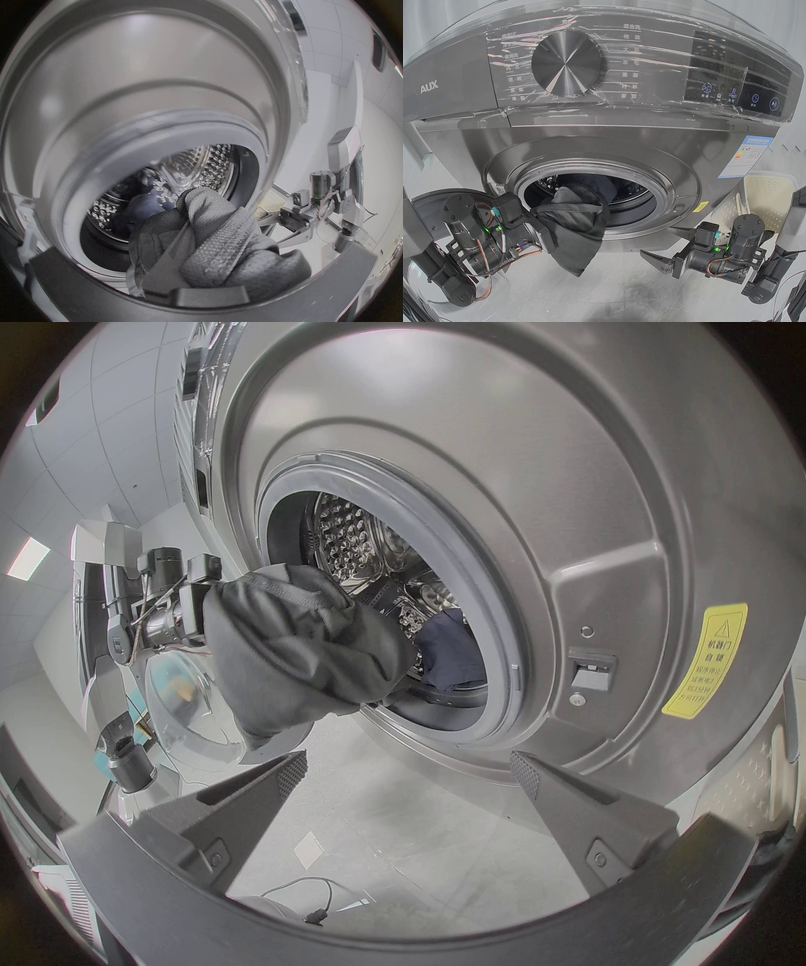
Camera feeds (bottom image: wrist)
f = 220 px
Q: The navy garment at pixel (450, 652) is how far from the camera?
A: About 31.3 cm from the camera.
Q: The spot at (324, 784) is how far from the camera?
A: About 61.7 cm from the camera.
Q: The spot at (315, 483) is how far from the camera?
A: About 10.5 cm from the camera.
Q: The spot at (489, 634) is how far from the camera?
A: About 10.4 cm from the camera.
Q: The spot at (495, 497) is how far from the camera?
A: About 6.6 cm from the camera.
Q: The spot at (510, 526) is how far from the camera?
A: About 7.0 cm from the camera.
